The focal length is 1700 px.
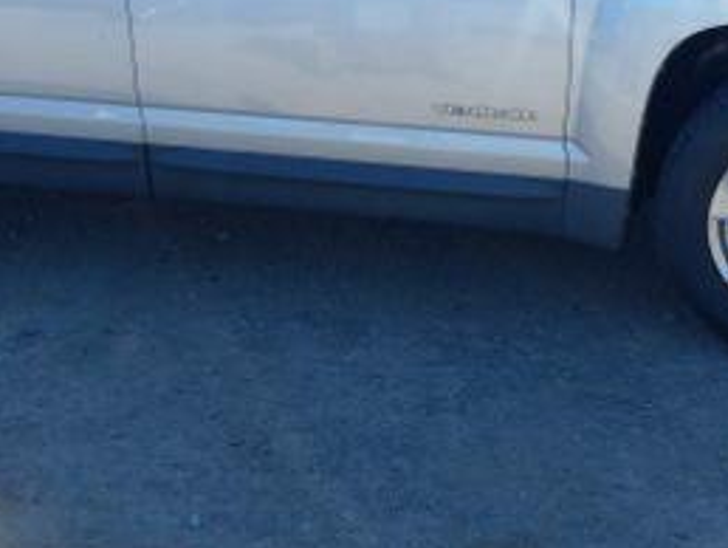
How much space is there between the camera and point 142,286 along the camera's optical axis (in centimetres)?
524

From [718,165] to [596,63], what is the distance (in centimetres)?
42

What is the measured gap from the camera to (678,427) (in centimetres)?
429

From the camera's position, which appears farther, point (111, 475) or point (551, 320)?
point (551, 320)

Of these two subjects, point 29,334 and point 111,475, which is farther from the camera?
point 29,334

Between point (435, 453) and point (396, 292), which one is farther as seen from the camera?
point (396, 292)

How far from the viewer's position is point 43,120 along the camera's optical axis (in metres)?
5.00

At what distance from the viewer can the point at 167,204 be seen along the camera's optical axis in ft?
19.4

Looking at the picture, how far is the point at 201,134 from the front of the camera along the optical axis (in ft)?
16.0

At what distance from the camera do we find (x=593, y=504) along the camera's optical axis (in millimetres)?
3964

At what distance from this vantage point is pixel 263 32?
4659mm

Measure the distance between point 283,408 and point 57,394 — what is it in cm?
62

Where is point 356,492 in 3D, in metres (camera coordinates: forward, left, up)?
(4.04, 0.02, -0.51)

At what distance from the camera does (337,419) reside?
4.39m

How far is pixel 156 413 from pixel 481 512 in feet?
3.17

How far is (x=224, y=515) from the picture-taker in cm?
396

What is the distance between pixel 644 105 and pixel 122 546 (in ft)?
5.77

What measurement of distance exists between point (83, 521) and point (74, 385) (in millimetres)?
710

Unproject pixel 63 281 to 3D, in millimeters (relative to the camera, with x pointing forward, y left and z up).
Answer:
(5309, 938, -21)

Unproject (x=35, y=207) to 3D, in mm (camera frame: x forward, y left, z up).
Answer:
(5932, 1150, 233)

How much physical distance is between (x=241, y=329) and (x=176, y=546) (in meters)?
1.17
